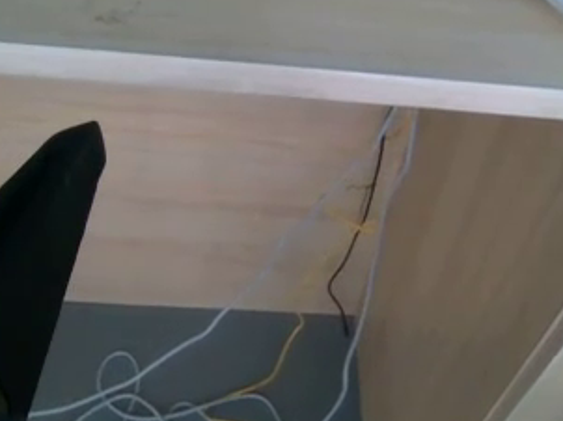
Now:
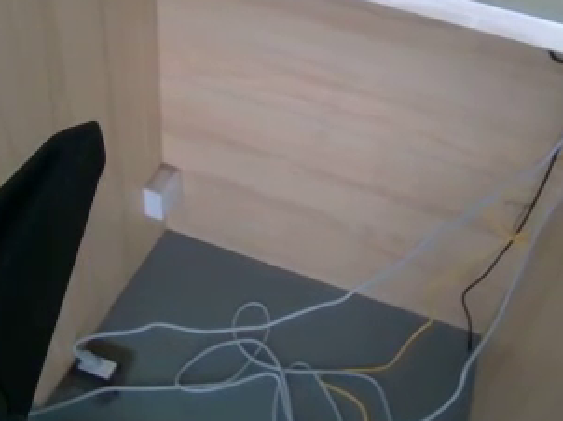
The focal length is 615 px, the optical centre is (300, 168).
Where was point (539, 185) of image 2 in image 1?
[376, 165]
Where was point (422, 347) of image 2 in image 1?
[301, 346]
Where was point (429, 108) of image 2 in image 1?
[249, 114]
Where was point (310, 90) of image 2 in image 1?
[116, 121]
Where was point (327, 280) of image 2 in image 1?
[190, 305]
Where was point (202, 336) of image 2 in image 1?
[67, 412]
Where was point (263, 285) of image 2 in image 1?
[123, 331]
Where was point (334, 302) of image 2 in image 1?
[207, 331]
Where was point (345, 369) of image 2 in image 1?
[230, 395]
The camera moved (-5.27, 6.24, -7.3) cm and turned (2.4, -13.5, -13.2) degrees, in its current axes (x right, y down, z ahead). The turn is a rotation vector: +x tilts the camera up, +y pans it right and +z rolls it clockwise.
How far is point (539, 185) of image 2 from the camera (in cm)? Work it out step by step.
Match in image 1: (376, 165)
Lens distortion: small
Corrected for the turn = (376, 165) rotated by (-2.4, 13.5, 13.2) degrees = (525, 227)
Disparity in y = 227 - 185 = 42 px
Pixels from centre = 227 - 168 = 59 px
Depth = (focal length * move down - pixels from centre * move ahead) / disparity = (615 * 6.24 - 59 * (-7.3)) / 42 = (3837.6 - (-430.7)) / 42 = 4268.3 / 42 = 101.6 cm
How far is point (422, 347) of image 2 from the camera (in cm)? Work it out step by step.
Match in image 1: (301, 346)
Lens distortion: small
Corrected for the turn = (301, 346) rotated by (-2.4, 13.5, 13.2) degrees = (403, 391)
Disparity in y = 391 - 347 = 44 px
Pixels from centre = 391 - 168 = 223 px
Depth = (focal length * move down - pixels from centre * move ahead) / disparity = (615 * 6.24 - 223 * (-7.3)) / 44 = (3837.6 - (-1627.9)) / 44 = 5465.5 / 44 = 124.2 cm
